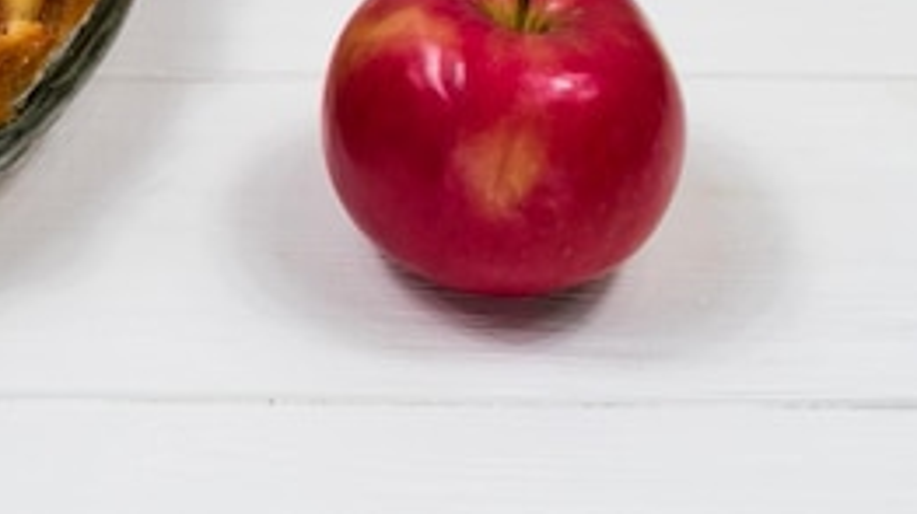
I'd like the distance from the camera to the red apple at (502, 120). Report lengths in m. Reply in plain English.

The camera is separated from the red apple at (502, 120) by 0.822 meters.

